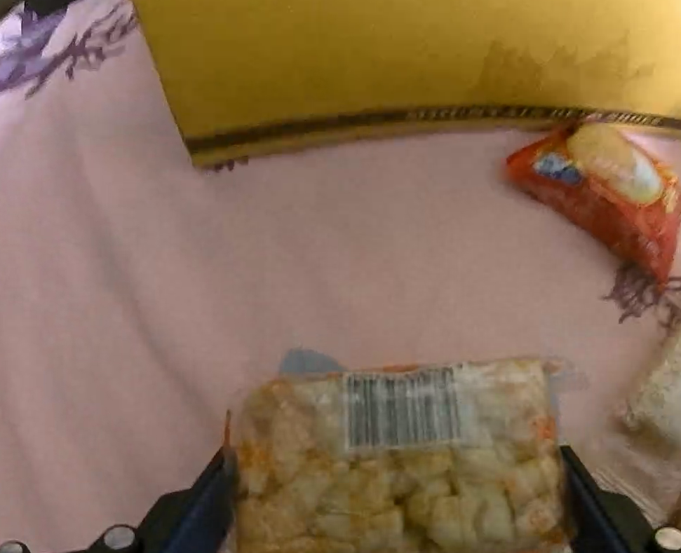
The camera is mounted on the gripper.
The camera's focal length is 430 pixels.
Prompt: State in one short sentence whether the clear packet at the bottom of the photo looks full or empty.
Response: The clear packet looks full.

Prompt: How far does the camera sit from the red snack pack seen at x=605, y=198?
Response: Looks like 5.8 in.

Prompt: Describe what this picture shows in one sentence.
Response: A clear packet of pale, chunky food with a barcode is between the dark gripper fingers, above a pinkish cloth with a yellow box and a small red packet on it.

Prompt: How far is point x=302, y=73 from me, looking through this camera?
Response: Depth: 5.1 in.

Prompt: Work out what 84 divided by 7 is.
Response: It is 12.

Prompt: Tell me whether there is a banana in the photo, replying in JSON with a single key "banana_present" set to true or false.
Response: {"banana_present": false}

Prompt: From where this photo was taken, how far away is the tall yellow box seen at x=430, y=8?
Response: Looks like 4.3 in.

